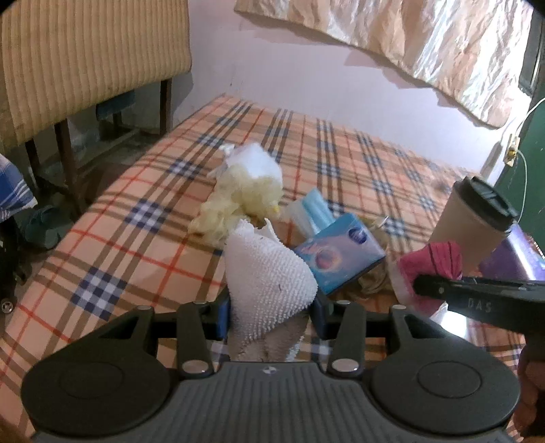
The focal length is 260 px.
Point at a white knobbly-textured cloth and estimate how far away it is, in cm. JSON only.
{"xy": [271, 285], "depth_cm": 11.8}
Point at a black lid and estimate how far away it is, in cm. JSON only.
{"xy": [479, 196], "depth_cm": 18.5}
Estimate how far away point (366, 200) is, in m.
0.353
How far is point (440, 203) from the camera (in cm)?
40.9
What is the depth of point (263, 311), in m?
0.113
